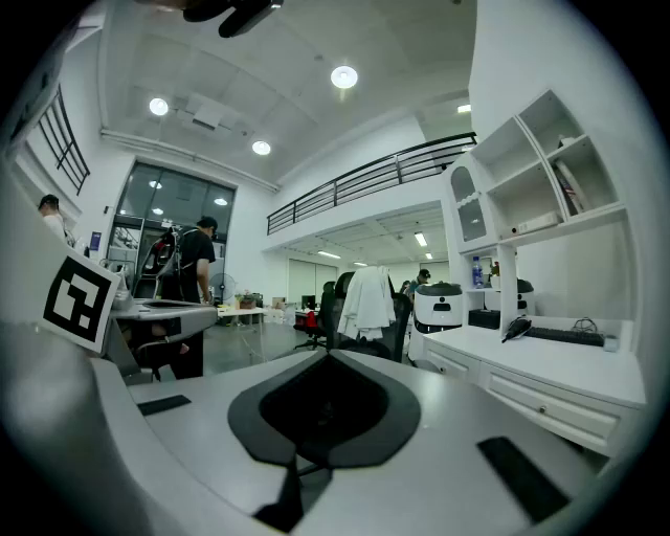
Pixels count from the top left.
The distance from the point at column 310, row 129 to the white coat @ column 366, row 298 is 4.79 metres.
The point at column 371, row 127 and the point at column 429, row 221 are 2.75 metres apart.
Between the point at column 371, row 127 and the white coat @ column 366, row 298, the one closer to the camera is the white coat @ column 366, row 298.
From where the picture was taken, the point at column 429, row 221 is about 3.33 metres away.
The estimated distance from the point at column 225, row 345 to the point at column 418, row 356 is 2.89 metres.
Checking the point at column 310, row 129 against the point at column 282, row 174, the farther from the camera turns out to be the point at column 282, row 174.
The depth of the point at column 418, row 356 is 1.41 metres.
